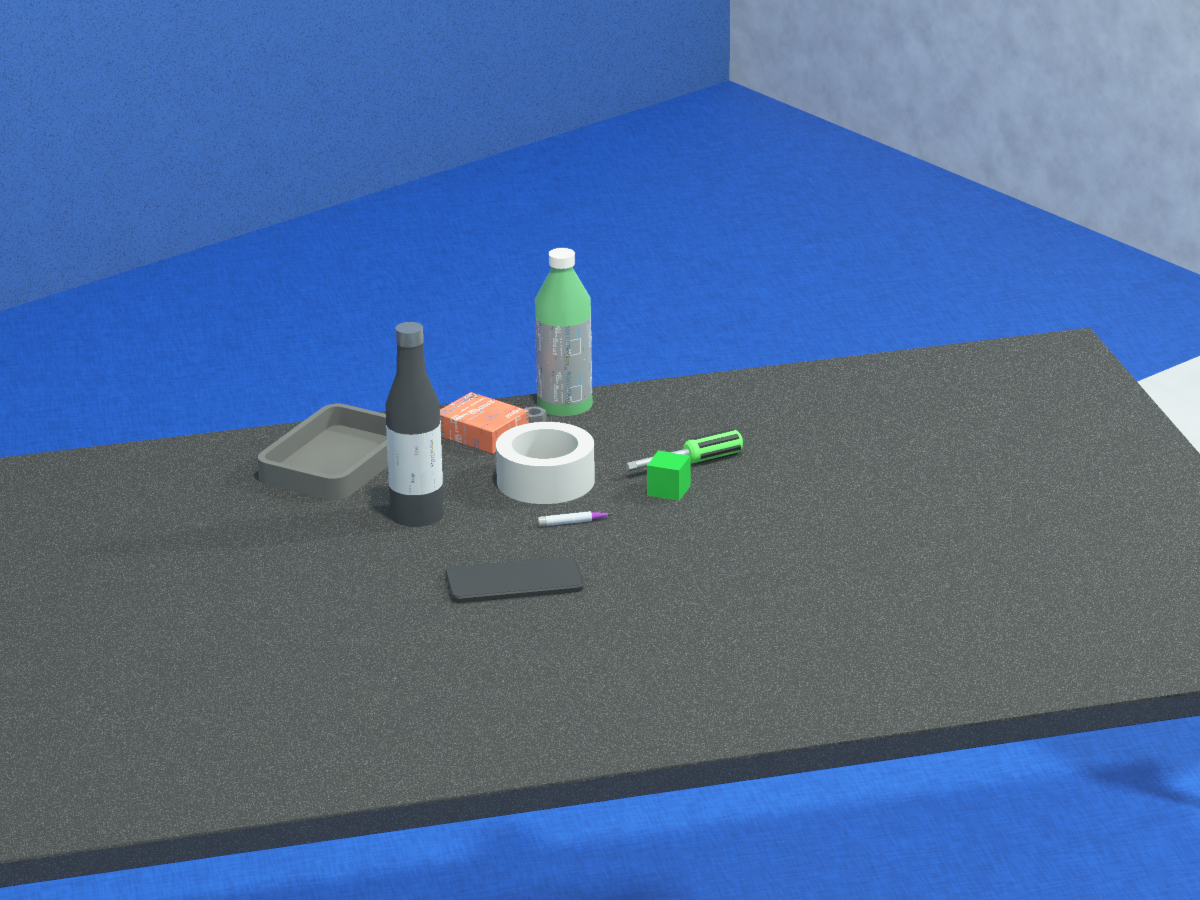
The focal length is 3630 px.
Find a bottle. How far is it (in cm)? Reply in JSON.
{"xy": [413, 436], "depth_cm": 399.0}
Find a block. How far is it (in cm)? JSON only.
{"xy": [668, 475], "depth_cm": 407.9}
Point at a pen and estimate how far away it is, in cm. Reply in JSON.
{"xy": [570, 518], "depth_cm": 403.7}
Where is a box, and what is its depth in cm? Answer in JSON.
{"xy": [479, 421], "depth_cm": 420.9}
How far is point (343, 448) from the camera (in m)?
4.210
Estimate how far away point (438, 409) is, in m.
4.000
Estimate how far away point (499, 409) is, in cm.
423.6
